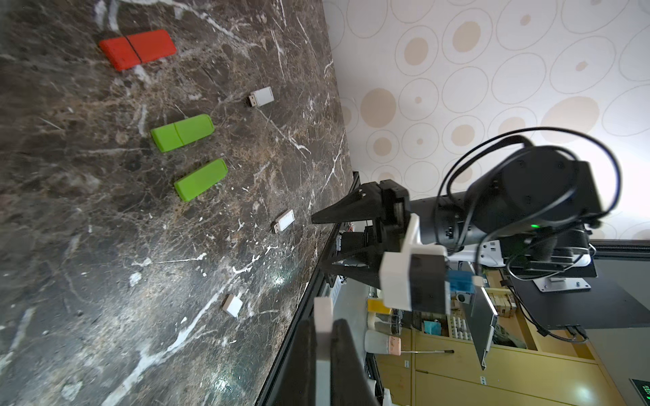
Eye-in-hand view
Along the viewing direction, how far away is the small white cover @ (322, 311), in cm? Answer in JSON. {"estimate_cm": 9.3}
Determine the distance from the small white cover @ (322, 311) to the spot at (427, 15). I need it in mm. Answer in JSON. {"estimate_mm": 703}
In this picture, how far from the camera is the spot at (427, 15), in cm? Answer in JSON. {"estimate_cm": 55.1}
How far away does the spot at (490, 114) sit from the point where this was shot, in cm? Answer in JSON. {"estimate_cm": 60.4}
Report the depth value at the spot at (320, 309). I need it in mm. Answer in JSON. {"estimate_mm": 94}
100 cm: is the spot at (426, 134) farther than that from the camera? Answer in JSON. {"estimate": false}
